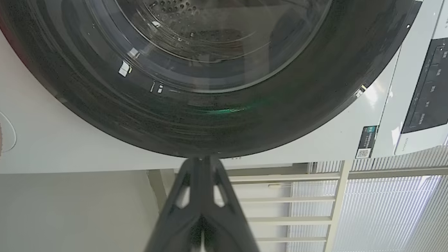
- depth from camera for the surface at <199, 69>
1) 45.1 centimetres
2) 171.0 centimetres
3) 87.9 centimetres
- 1) 45.1 centimetres
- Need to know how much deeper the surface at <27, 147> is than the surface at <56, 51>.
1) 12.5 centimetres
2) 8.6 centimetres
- 1) 12.5 centimetres
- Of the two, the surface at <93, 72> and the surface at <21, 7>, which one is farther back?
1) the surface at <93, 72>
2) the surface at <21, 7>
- 1) the surface at <93, 72>
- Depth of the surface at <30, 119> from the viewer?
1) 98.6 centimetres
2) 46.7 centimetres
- 2) 46.7 centimetres
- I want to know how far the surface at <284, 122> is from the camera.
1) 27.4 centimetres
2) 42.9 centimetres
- 2) 42.9 centimetres
